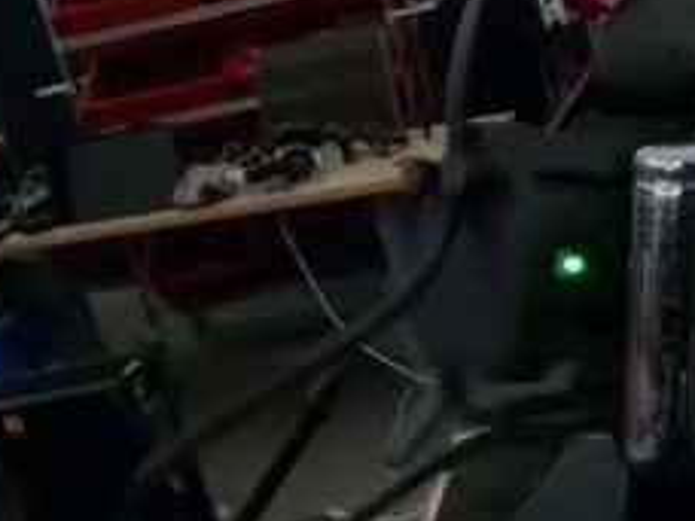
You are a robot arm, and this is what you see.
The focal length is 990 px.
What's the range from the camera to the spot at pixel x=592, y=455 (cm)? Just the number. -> 9.5
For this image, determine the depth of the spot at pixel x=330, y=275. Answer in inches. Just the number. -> 120.0
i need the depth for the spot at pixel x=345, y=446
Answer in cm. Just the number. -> 278.3
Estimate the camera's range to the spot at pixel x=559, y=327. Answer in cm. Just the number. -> 27.1
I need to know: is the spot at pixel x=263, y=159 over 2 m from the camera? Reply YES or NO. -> YES
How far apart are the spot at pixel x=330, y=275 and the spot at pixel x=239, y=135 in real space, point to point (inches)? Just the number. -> 25.0
